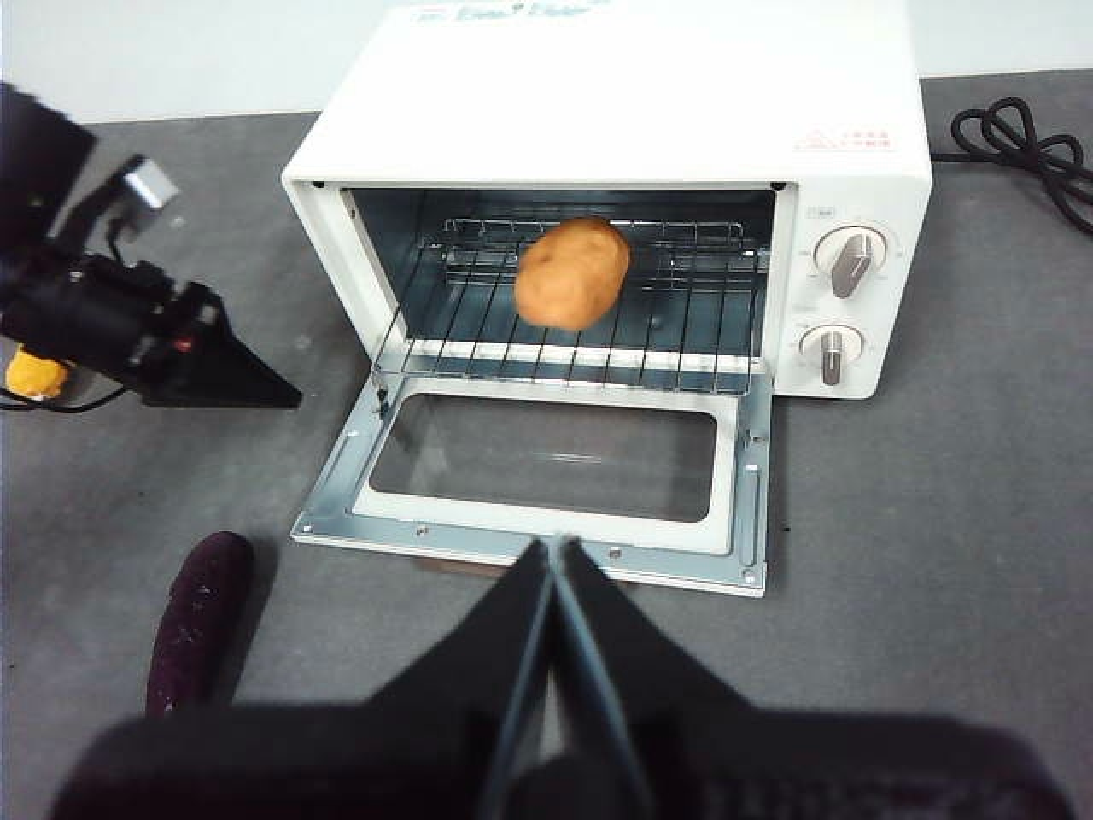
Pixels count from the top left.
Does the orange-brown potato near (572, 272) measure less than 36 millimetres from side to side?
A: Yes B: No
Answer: B
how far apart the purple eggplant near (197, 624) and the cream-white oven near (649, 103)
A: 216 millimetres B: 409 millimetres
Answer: B
